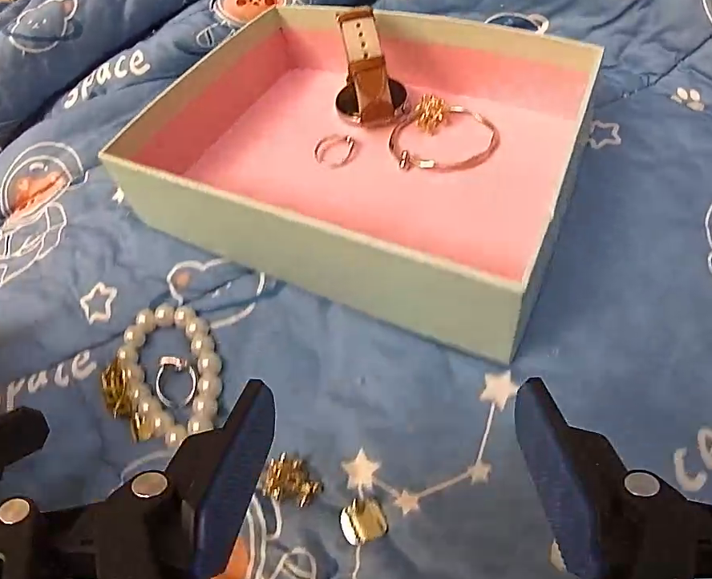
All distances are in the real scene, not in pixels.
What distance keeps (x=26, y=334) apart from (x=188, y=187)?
12.7 cm

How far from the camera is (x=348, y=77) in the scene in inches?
10.60

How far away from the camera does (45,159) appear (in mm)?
268

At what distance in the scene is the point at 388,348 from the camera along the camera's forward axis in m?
0.181

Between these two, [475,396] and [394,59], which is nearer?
[475,396]

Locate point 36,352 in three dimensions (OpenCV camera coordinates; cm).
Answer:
(-15.8, 3.3, 20.5)

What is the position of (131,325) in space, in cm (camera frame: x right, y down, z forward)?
(-9.9, 1.7, 20.1)

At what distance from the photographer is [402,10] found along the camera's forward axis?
295 mm

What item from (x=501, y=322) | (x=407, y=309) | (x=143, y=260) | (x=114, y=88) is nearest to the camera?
(x=501, y=322)

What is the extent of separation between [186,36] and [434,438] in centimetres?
29.0

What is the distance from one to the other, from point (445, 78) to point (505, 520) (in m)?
0.223

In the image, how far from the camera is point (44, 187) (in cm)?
27.0

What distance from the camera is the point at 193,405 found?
6.96 inches

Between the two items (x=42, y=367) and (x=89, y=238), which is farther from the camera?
(x=89, y=238)

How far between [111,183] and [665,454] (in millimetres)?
300

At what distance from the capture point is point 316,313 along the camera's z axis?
0.644 feet

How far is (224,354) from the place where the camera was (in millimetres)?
193

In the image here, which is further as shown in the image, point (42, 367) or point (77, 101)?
point (77, 101)

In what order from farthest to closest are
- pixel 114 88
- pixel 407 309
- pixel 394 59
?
pixel 114 88 → pixel 394 59 → pixel 407 309

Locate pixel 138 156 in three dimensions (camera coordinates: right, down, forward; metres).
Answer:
(-0.111, -0.065, 0.226)

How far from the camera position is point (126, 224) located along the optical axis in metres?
0.242

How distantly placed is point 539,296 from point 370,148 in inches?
4.59

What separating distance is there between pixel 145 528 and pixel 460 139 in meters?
0.222
